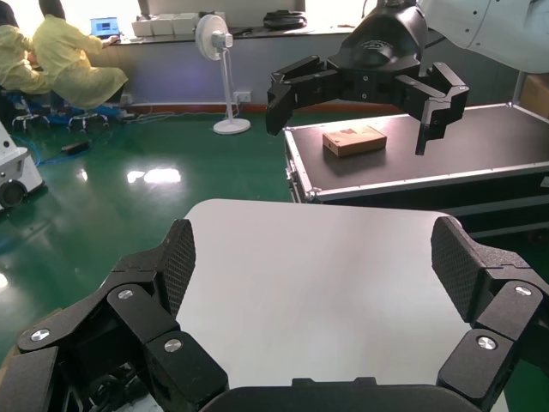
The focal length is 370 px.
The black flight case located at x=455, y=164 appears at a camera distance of 151 cm.
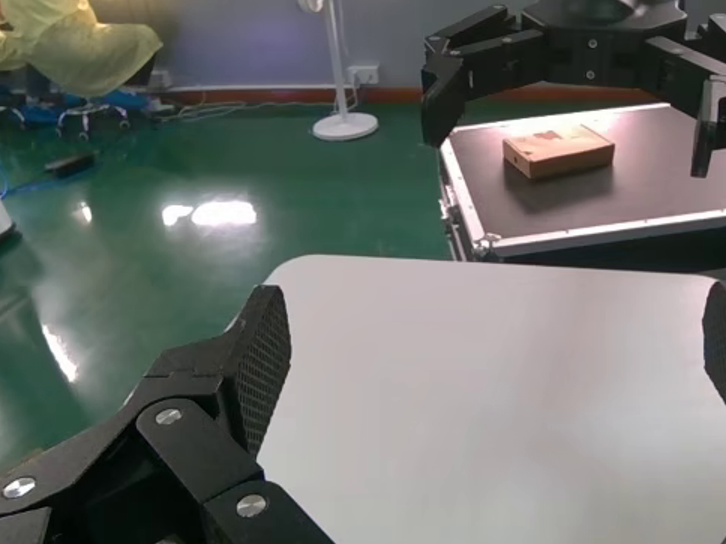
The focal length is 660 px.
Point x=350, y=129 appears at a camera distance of 349 cm.
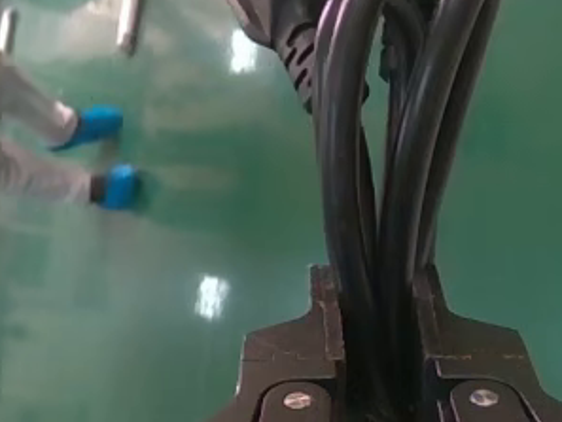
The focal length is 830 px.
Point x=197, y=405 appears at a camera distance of 214 cm.
